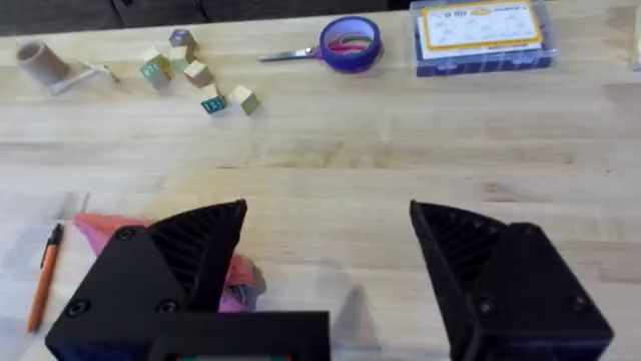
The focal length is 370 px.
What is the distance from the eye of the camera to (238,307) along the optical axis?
0.416m

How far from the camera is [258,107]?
1.907ft

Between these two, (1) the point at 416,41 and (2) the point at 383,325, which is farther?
(1) the point at 416,41

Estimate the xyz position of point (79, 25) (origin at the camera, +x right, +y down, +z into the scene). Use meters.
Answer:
(-1.443, -0.880, 2.150)

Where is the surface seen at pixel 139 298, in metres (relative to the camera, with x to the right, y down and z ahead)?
(-0.055, 0.037, 0.109)

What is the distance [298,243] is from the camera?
0.464 metres

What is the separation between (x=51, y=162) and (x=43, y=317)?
25.3 centimetres

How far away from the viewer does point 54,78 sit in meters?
0.682

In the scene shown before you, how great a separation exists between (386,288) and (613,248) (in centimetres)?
25.4

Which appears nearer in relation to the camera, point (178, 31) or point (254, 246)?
point (254, 246)

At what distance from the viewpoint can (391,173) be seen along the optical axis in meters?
0.488

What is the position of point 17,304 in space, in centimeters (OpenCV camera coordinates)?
(-41.0, 17.3, 48.8)

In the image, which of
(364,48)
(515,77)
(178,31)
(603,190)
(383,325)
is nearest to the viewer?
(383,325)

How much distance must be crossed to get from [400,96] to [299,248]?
0.267 meters

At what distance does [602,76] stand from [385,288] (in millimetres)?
423

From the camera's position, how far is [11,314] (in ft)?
1.584

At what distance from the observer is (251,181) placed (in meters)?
0.518

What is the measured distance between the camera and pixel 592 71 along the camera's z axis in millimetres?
515

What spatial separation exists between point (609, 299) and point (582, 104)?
25.5cm

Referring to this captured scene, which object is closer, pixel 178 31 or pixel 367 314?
pixel 367 314

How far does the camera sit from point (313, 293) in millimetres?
433

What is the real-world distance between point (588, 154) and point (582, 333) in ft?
1.483

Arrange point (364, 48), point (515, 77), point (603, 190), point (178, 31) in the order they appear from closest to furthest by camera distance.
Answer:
1. point (603, 190)
2. point (515, 77)
3. point (364, 48)
4. point (178, 31)
